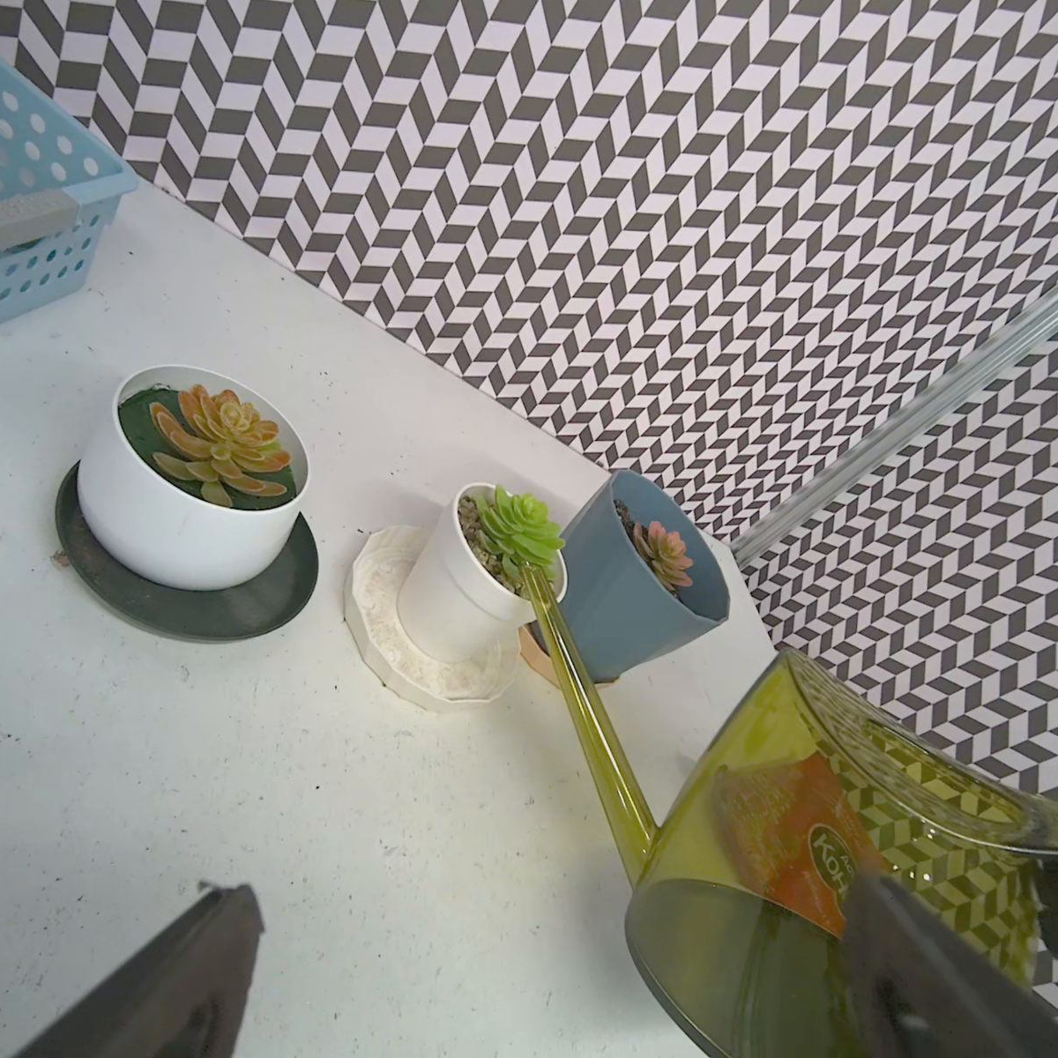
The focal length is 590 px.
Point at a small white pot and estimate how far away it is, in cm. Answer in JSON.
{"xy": [459, 611], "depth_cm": 37.5}
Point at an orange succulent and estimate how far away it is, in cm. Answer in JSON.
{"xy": [230, 446], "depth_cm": 29.4}
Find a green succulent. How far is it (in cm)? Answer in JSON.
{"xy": [518, 526], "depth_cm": 37.9}
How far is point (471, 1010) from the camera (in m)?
0.296
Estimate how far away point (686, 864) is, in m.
0.274
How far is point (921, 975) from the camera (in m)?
0.074
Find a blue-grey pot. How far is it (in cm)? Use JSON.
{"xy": [629, 622], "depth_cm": 44.9}
